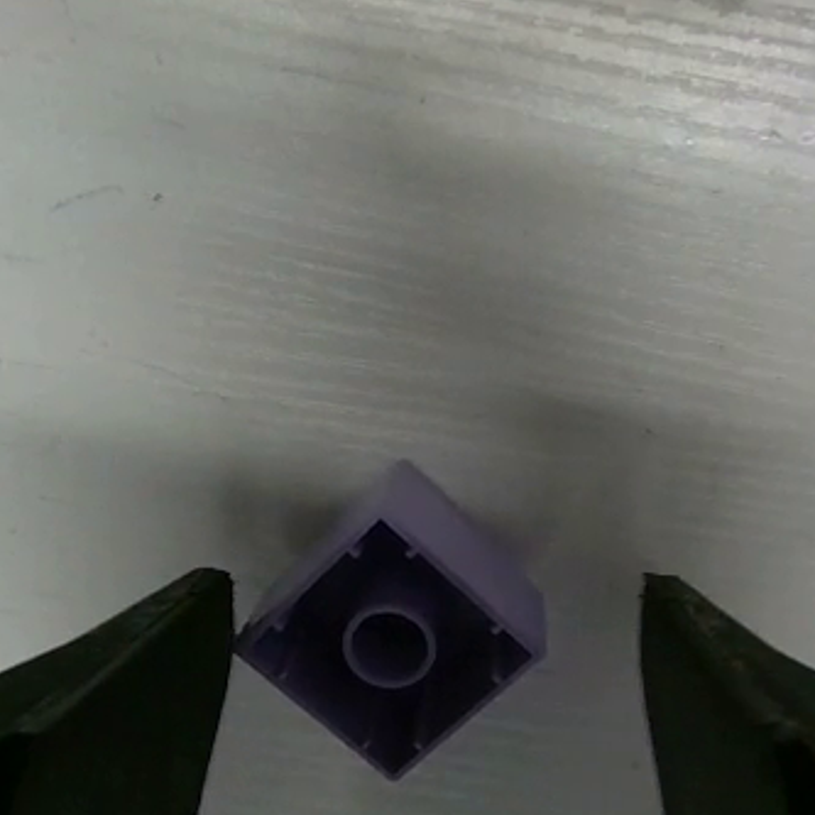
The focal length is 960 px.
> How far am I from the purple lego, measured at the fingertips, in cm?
0.9
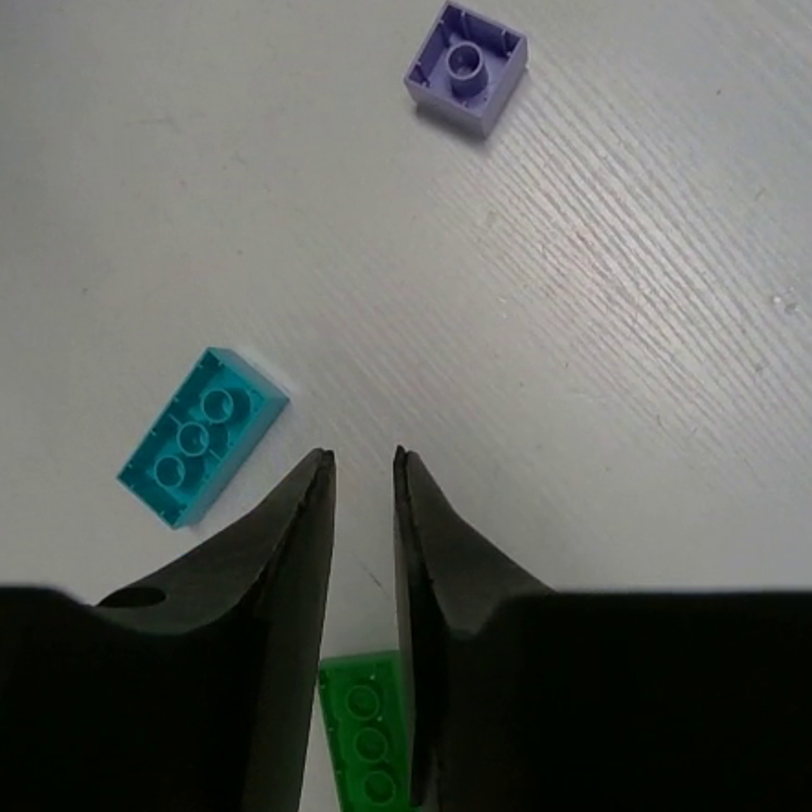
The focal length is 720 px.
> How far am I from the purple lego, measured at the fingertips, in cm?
17.6
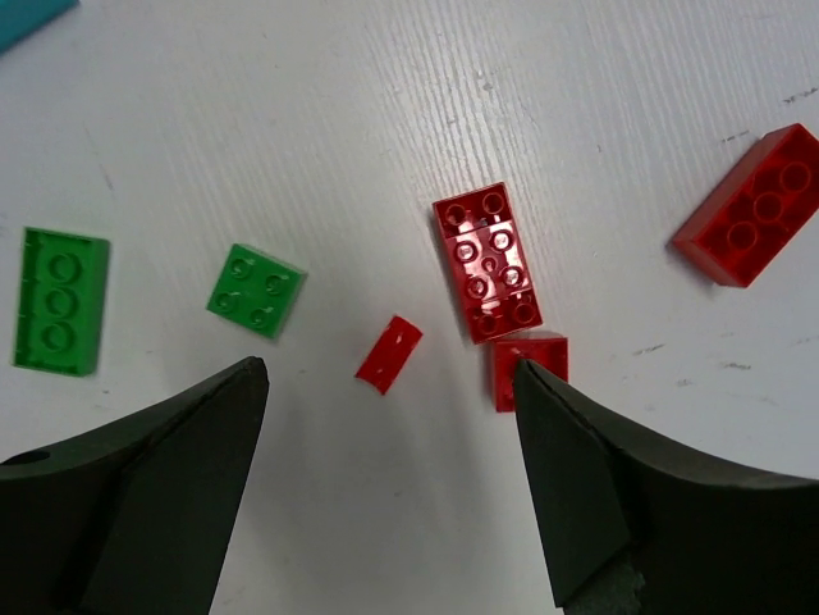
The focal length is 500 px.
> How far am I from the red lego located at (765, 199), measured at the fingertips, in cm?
18.0
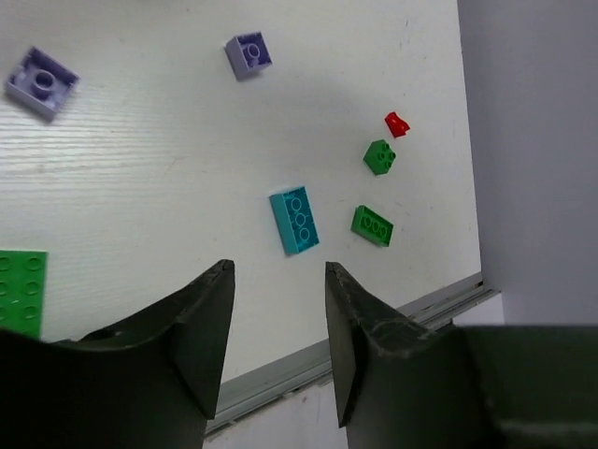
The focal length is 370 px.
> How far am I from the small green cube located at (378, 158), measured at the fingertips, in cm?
34.8
